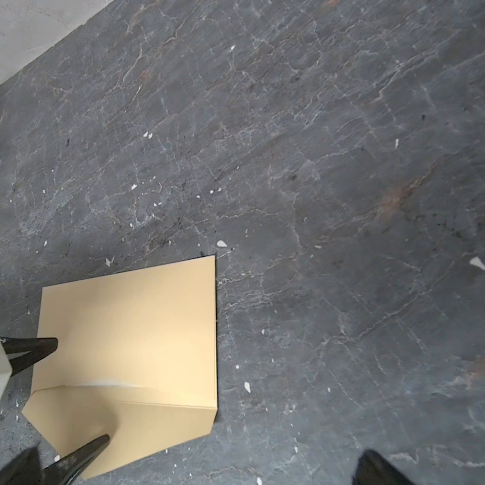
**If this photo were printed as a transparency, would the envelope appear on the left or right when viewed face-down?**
right

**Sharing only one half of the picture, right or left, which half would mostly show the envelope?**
left

